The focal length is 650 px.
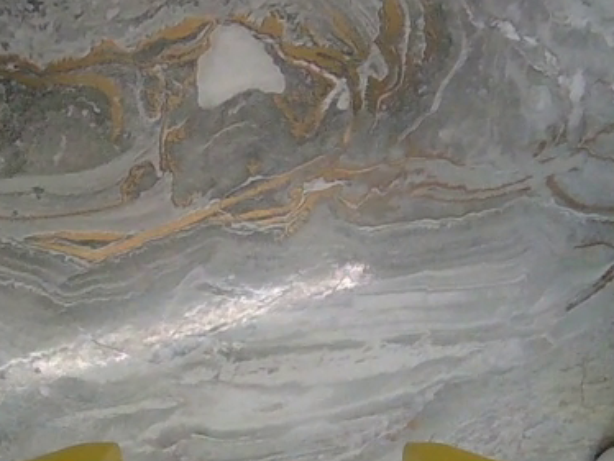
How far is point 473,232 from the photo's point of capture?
193 millimetres

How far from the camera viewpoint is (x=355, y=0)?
0.504ft

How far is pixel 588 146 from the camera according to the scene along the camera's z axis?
0.20 m

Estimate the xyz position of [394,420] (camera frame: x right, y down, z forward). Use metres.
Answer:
(0.027, 0.060, 0.205)

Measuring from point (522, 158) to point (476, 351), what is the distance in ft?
0.20

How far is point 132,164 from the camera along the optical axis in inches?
5.62

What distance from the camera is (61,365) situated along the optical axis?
0.15 metres

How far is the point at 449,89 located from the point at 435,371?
87 millimetres

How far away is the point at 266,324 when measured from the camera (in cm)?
17.2

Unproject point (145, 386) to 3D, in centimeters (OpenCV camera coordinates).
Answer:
(-4.2, 4.0, 16.2)

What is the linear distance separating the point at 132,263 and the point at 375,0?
8.5 centimetres

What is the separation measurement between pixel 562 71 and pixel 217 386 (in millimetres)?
129

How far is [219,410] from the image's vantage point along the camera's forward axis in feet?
0.57

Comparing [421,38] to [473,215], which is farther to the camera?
[473,215]

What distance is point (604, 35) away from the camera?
19.0cm

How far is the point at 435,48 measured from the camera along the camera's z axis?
16.7 centimetres

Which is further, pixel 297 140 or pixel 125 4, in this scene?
pixel 297 140

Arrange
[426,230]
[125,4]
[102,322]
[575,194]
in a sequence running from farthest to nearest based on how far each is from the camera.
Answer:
[575,194] > [426,230] > [102,322] > [125,4]

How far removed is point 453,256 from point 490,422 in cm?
6.8

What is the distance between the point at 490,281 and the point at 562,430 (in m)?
0.08

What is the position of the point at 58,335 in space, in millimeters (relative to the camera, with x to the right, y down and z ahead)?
(-59, 25, 148)

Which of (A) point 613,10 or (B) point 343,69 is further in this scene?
(A) point 613,10

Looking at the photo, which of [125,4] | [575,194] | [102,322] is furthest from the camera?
[575,194]
